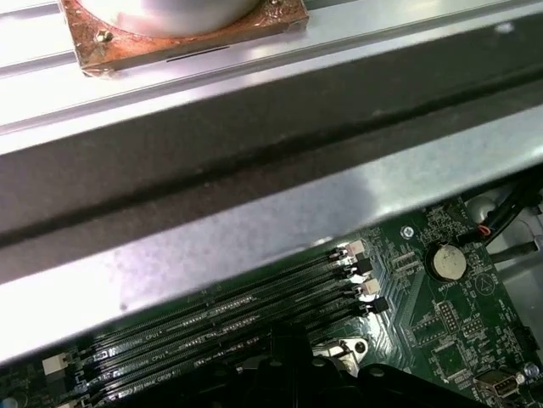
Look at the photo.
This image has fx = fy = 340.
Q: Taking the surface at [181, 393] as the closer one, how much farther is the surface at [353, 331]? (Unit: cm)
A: 9.0
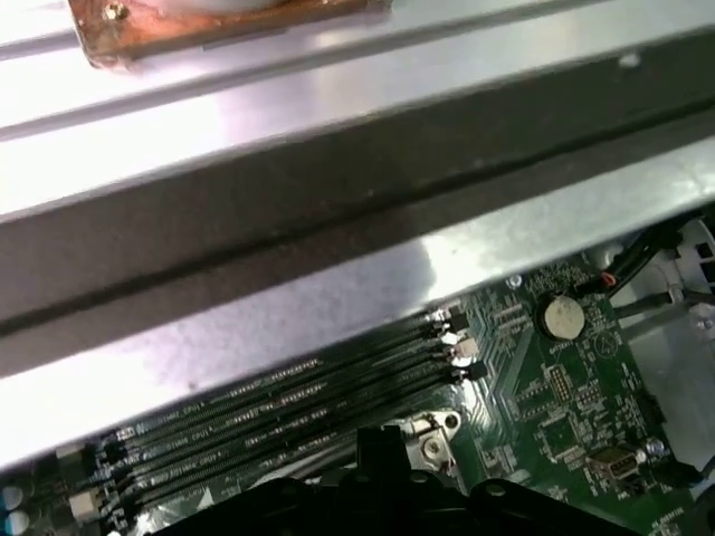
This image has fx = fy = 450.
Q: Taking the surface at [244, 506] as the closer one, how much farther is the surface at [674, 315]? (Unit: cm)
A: 14.0
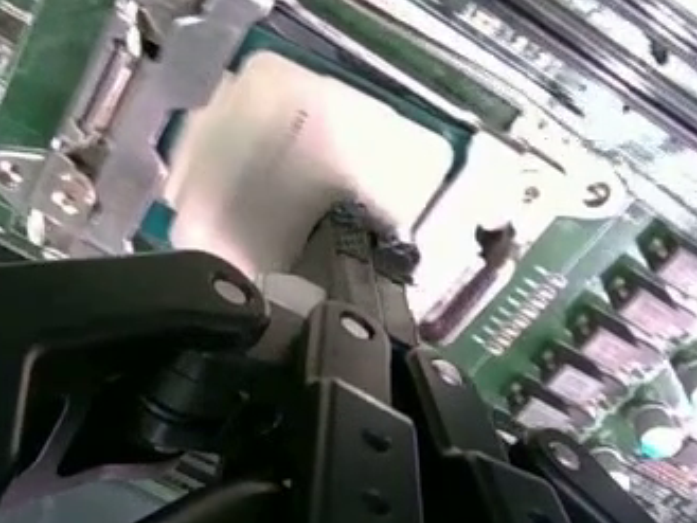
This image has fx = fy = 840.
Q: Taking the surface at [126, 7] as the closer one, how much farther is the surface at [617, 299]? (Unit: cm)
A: 2.6
